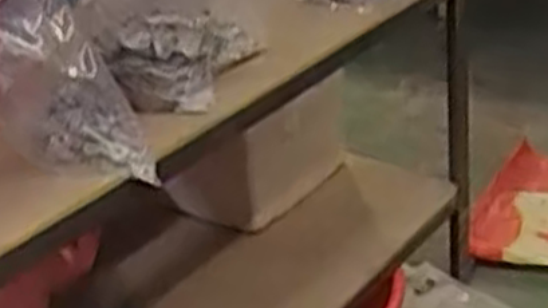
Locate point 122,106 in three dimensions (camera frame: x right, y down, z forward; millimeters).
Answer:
(-157, -50, 1017)

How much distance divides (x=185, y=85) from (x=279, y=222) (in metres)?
0.485

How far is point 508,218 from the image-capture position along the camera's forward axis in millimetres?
1747

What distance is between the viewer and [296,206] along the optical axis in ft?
4.988

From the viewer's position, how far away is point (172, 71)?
1.054 meters

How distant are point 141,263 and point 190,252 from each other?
0.246ft

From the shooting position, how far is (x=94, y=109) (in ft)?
3.356

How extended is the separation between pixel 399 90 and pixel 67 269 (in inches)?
48.39

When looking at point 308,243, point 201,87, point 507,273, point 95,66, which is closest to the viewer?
point 95,66

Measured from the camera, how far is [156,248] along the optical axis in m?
1.507

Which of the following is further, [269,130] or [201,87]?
[269,130]

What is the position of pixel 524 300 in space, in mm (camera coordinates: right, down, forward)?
(417, 244, 1628)

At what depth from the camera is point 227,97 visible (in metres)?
1.149

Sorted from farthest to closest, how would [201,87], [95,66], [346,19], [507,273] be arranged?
[507,273], [346,19], [201,87], [95,66]

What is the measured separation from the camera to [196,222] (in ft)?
5.022

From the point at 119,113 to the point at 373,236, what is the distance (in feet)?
1.947

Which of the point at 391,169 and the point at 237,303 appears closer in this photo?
the point at 237,303

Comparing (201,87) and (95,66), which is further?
(201,87)

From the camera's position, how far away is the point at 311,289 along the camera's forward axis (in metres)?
1.397

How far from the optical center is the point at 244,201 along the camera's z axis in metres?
1.494

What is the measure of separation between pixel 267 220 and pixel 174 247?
14.6cm

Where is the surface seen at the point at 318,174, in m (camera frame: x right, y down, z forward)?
(0.070, 0.033, 1.553)

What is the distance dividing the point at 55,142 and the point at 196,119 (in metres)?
0.154
